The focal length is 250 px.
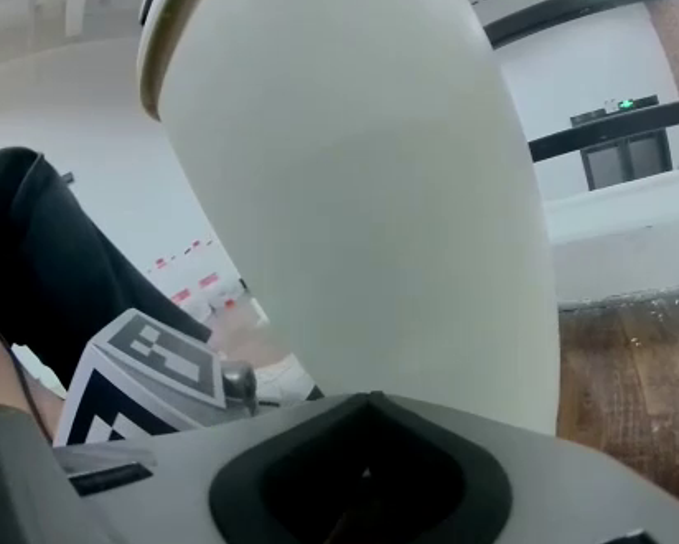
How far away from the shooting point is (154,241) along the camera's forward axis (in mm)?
1859

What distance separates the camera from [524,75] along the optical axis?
300.8 cm

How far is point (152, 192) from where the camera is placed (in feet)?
6.25

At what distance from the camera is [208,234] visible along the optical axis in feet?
7.10

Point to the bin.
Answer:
(353, 177)

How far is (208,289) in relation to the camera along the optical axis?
2.04 m
